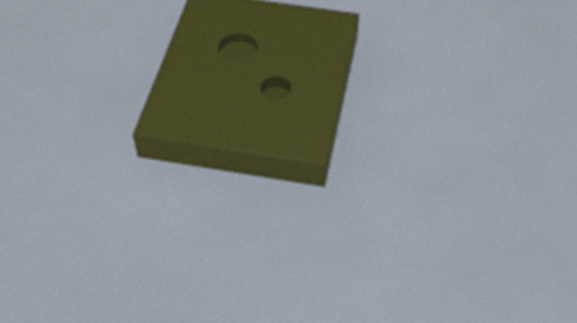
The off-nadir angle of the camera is 38°.
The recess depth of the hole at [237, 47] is 4 mm.
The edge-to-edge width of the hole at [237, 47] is 12 mm.
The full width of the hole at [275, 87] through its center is 9 mm.
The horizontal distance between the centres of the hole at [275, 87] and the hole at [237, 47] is 21 mm.
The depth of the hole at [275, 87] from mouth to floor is 5 mm.
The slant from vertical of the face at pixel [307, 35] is 90°.
